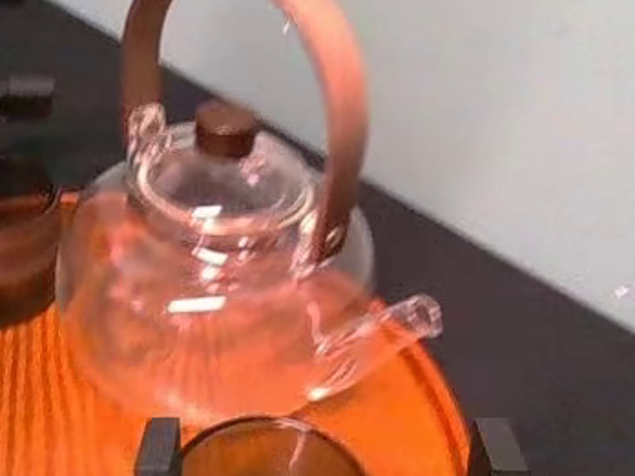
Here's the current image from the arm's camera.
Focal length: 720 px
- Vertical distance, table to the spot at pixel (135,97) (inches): 4
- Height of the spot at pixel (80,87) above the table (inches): 0
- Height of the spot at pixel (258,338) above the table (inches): 2
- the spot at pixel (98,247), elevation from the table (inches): 3
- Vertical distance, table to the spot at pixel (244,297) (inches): 3
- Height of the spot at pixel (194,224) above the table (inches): 4
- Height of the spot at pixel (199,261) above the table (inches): 3
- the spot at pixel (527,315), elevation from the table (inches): 0
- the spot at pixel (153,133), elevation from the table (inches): 4
